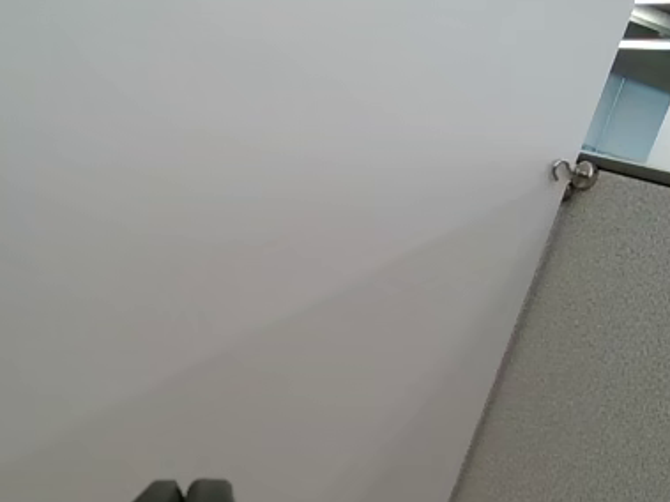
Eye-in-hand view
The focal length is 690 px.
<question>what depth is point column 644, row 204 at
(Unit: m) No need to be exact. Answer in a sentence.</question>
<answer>The camera is separated from point column 644, row 204 by 0.49m.</answer>
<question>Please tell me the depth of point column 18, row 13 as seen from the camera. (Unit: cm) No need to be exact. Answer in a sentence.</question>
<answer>Point column 18, row 13 appears at a camera distance of 37cm.</answer>
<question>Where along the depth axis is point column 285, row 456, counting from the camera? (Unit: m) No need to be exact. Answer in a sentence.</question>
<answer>Point column 285, row 456 lies at roughly 0.52m from the camera.</answer>
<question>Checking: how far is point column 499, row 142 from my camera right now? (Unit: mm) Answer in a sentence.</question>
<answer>In this image, the depth of point column 499, row 142 is roughly 511mm.</answer>
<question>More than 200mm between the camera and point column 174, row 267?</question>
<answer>Yes.</answer>
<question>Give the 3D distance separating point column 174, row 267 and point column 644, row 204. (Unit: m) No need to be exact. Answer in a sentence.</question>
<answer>In the real scene, point column 174, row 267 and point column 644, row 204 are separated by 0.32m, point to point.</answer>
